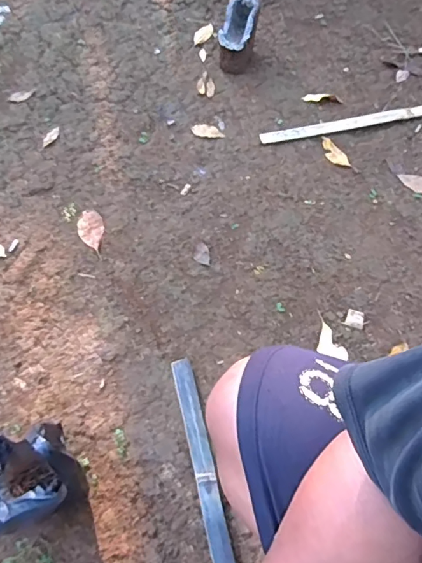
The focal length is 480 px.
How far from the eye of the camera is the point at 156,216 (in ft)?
3.378

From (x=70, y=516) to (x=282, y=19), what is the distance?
1.292 m

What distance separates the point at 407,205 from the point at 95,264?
0.662m

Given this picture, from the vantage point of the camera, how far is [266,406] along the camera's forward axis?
0.438 m

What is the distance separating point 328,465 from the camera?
355 mm

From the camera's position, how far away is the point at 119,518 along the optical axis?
2.539ft

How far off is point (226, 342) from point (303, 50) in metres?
0.829

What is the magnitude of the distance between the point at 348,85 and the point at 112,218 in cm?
67.3

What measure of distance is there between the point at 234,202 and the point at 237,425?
0.665 m

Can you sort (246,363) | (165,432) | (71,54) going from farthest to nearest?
(71,54)
(165,432)
(246,363)

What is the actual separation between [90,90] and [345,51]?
0.667 metres

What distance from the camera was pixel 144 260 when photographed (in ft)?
3.224

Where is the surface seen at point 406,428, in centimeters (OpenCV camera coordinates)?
(10.8, 8.1, 27.2)

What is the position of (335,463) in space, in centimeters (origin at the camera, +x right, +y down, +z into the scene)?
(8.9, 12.9, 35.0)

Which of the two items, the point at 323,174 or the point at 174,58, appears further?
the point at 174,58

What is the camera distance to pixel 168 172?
1.088 metres

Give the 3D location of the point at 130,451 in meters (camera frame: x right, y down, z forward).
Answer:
(-0.135, 0.284, 0.814)

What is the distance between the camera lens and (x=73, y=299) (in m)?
0.950

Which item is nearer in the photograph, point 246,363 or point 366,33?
point 246,363

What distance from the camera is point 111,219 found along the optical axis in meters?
1.032

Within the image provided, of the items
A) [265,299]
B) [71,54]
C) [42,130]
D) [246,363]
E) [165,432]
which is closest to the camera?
[246,363]

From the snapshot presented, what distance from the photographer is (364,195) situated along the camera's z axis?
1.033 m

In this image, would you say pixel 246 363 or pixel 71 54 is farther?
pixel 71 54
